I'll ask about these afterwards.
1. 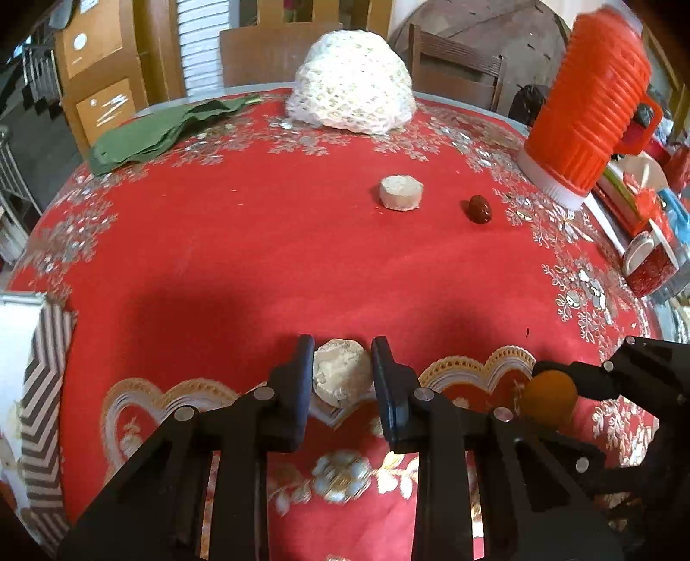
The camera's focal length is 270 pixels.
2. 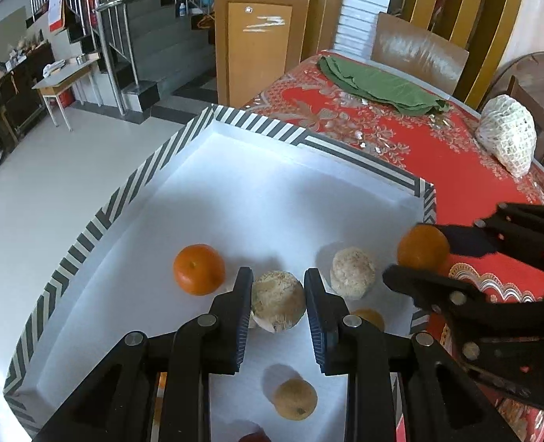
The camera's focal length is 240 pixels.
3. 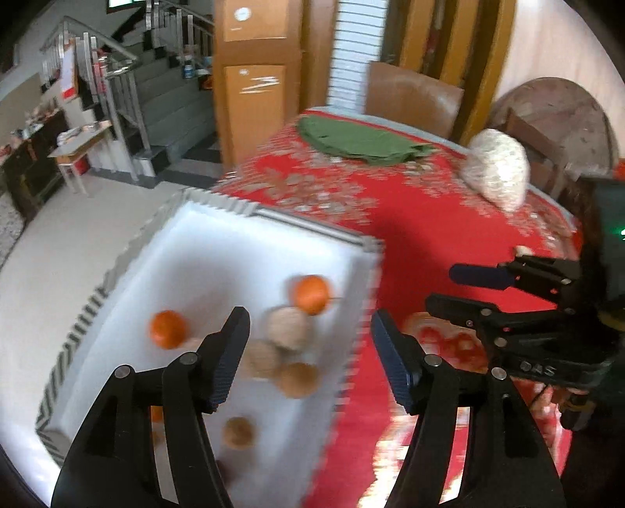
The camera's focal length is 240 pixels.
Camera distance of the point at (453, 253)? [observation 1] Roughly 7.1 in
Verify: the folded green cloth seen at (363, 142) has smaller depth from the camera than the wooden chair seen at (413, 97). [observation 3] Yes
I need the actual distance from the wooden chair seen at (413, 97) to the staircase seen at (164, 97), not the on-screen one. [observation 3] Roughly 86.7 in
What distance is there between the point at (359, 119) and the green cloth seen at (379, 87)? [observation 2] Roughly 4.5 in
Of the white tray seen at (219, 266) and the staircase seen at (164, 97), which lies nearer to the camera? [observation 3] The white tray
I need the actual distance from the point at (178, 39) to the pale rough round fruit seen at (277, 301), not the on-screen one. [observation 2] Roughly 105.0 in
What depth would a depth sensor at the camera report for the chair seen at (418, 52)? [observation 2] Roughly 25.0 in
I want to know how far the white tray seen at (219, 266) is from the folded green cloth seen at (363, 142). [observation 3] Roughly 12.4 in
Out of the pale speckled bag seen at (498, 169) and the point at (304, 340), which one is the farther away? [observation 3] The pale speckled bag seen at (498, 169)
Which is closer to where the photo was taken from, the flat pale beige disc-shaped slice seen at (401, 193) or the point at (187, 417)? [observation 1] The point at (187, 417)
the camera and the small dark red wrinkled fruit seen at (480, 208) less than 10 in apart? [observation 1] Yes
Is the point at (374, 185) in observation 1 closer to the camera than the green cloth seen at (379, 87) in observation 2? Yes
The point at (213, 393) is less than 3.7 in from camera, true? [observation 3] Yes
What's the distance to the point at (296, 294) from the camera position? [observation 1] Roughly 6.0 in
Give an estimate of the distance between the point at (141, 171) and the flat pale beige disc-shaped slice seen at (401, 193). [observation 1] Roughly 10.9 in
